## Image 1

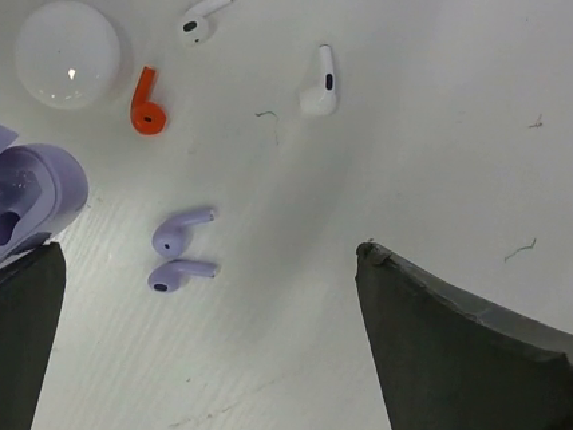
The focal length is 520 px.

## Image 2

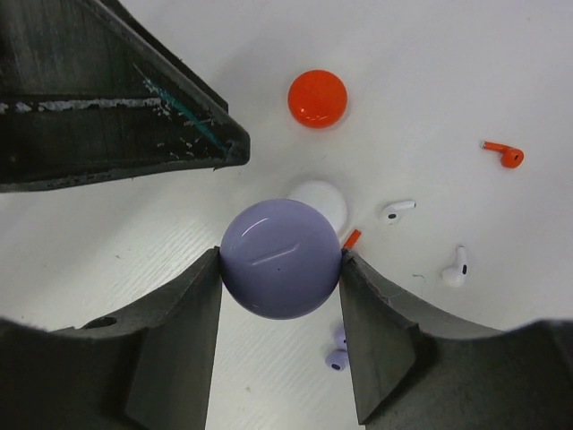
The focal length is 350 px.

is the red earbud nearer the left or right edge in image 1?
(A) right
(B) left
B

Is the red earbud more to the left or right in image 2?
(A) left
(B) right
B

